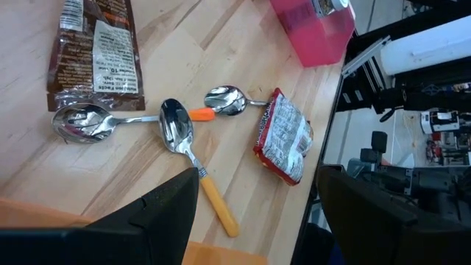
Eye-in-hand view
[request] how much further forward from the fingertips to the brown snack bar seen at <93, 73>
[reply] 11.8 cm.
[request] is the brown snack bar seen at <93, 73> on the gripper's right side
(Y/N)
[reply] N.
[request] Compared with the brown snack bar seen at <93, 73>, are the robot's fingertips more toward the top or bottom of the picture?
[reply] Bottom.
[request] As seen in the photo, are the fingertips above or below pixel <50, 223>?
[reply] Above.
